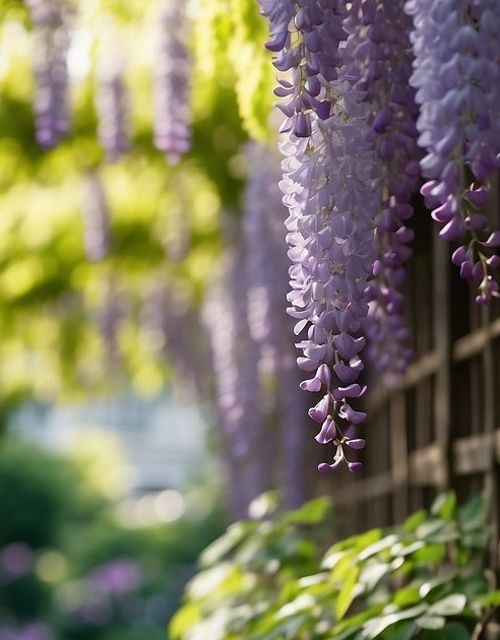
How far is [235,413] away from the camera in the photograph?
645 centimetres

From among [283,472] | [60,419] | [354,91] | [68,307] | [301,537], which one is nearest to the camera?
[354,91]

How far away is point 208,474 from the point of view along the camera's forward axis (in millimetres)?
24009

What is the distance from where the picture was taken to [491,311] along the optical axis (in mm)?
3326

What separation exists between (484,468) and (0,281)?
692 centimetres

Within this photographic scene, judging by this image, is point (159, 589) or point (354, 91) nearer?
point (354, 91)

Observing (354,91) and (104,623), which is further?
(104,623)

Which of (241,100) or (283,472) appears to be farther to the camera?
(283,472)

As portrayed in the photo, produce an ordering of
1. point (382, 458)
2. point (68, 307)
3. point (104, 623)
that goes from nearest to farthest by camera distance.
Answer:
point (382, 458) < point (68, 307) < point (104, 623)

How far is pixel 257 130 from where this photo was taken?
3601 millimetres

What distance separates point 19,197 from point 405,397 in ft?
16.1

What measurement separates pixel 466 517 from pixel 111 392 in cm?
938

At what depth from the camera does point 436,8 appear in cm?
178

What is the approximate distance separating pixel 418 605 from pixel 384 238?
2.44 ft

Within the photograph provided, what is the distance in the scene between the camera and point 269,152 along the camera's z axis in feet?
17.9

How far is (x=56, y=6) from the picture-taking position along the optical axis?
569 cm

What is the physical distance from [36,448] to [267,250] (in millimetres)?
18599

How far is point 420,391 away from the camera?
4.61 meters

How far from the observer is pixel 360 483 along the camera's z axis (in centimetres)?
619

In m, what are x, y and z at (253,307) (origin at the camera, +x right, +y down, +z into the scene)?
(0.01, -0.05, 5.67)

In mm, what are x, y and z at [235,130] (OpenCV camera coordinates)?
(-64, -806, 6762)

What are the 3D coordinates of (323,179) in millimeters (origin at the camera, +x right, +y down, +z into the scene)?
(99, -190, 2149)

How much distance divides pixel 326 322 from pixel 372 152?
0.98 ft
